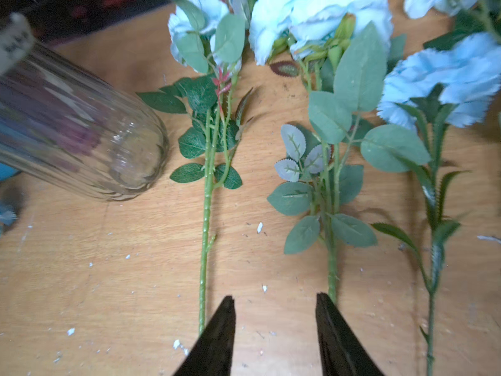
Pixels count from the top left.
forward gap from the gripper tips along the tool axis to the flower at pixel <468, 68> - 7.5 cm
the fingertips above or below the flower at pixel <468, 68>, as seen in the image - below
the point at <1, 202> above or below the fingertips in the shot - above
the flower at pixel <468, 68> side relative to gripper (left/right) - right
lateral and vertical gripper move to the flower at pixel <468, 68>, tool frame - right: 11.3 cm and up: 9.1 cm
